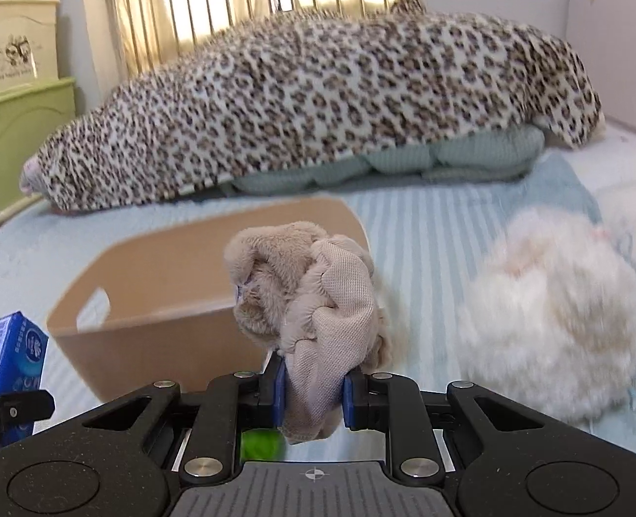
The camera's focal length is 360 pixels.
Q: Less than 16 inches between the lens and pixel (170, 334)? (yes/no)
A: Yes.
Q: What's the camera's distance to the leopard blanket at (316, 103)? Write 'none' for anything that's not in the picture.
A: Looks like 25.8 inches.
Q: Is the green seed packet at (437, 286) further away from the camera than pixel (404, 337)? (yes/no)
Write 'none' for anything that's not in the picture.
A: none
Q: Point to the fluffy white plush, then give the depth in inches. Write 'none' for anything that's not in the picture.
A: (557, 314), 8.6 inches
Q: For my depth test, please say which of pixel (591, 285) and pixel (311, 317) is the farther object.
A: That would be pixel (591, 285).
